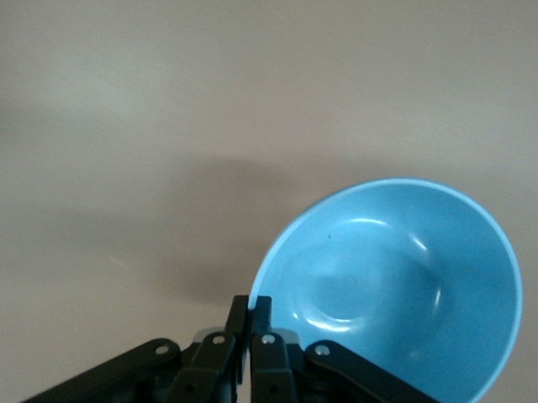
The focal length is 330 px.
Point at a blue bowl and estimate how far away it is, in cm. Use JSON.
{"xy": [397, 270], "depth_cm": 19.0}
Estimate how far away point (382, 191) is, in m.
0.164
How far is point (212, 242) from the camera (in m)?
0.293
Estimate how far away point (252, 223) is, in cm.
29.2
